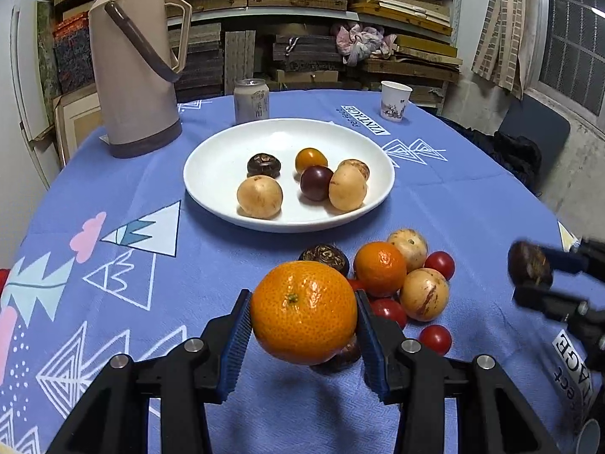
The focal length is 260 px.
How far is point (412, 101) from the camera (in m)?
1.39
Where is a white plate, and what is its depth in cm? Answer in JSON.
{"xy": [213, 173], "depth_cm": 31.7}
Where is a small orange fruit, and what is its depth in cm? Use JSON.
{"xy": [303, 307], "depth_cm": 9.4}
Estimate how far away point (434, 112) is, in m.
1.59
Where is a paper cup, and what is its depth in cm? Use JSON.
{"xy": [395, 94], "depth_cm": 49.0}
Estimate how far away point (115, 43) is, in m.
0.25
